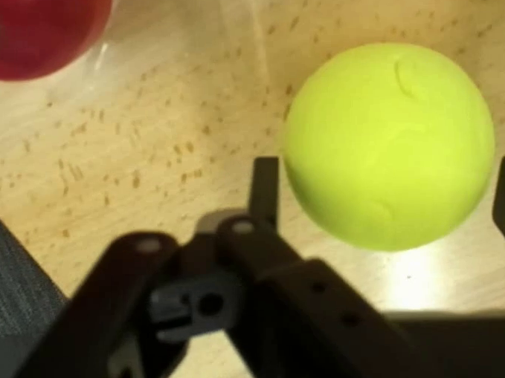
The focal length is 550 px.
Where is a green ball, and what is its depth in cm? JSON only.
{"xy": [388, 125], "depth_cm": 13.8}
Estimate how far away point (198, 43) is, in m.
0.180
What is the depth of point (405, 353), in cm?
7.7
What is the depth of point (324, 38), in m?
0.178
